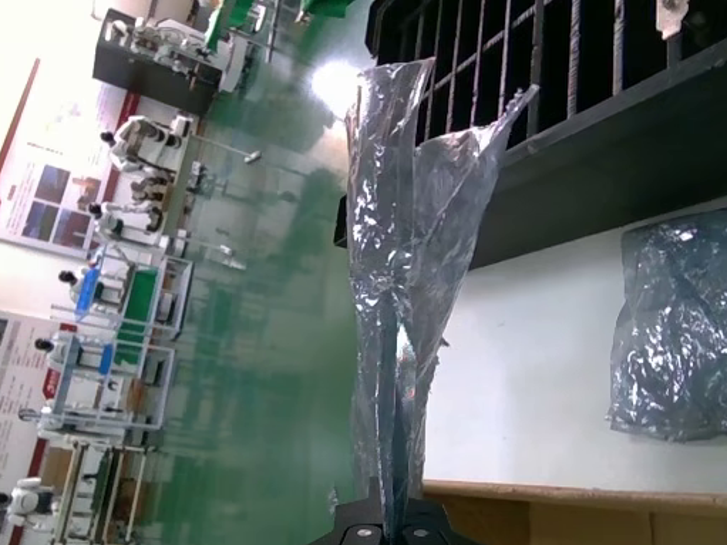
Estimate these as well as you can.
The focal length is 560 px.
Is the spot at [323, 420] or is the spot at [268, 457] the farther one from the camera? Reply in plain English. The spot at [268, 457] sits farther back.
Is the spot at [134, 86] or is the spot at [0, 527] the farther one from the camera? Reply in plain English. The spot at [134, 86] sits farther back.
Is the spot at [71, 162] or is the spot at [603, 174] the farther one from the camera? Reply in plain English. The spot at [71, 162] sits farther back.
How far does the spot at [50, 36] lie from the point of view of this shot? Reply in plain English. Looks like 6.86 m.
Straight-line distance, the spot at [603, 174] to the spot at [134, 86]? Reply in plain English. The distance is about 7.38 m.
